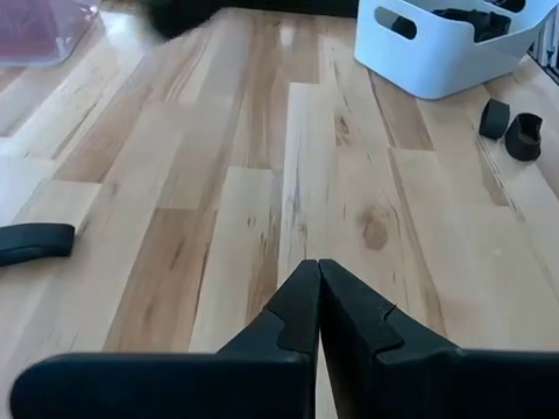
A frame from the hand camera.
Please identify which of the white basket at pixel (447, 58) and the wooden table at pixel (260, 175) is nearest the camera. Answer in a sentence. Out of the white basket at pixel (447, 58) and the wooden table at pixel (260, 175), closest to the camera is the wooden table.
